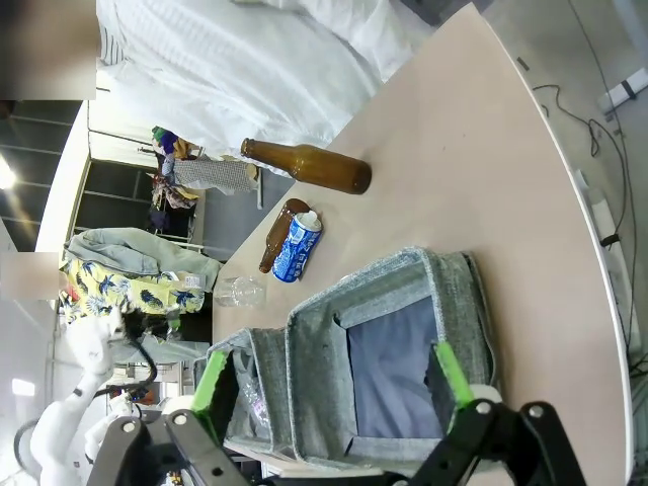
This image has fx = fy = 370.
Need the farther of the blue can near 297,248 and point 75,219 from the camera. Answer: point 75,219
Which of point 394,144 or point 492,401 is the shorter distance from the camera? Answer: point 492,401
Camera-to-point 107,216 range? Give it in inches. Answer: ~198.4in
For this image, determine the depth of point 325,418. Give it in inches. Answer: ~19.3in
